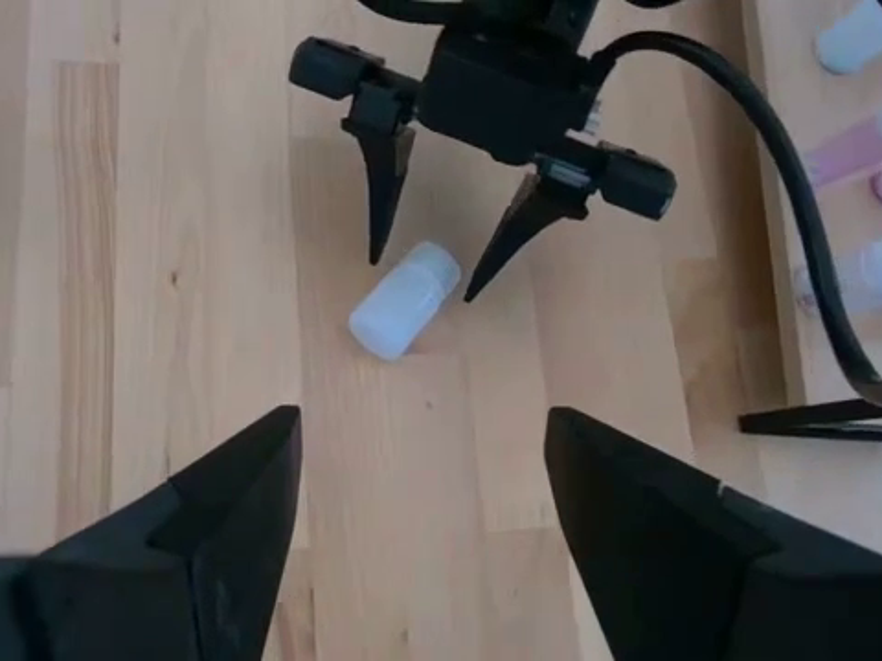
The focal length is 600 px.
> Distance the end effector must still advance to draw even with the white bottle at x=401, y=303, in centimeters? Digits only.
20.1
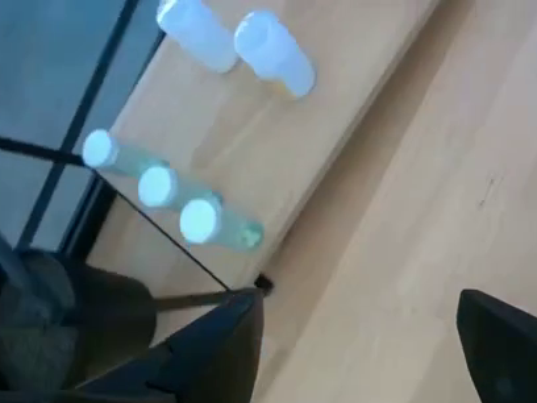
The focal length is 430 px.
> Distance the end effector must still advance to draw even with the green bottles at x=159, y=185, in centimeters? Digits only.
16.7
